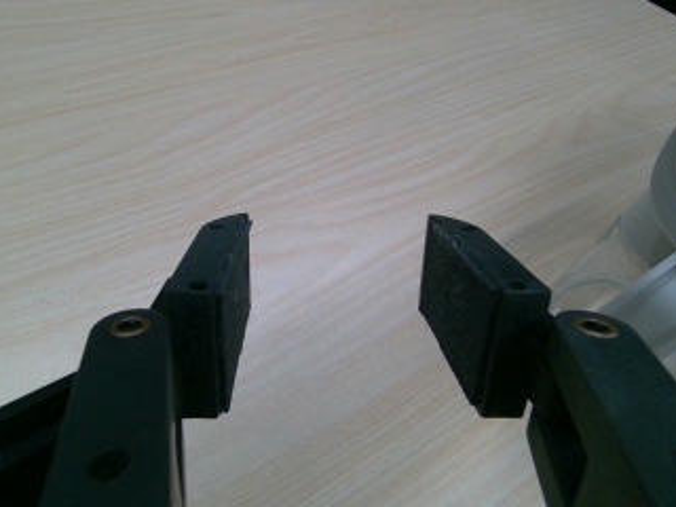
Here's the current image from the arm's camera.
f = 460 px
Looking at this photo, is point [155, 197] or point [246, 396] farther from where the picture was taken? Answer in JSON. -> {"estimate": "point [155, 197]"}
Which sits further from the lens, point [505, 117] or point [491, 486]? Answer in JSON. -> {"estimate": "point [505, 117]"}
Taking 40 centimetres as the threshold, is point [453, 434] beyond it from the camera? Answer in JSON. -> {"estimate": false}
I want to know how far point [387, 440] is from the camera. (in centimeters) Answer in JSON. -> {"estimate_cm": 18.9}
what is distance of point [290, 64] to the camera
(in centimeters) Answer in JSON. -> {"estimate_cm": 34.1}
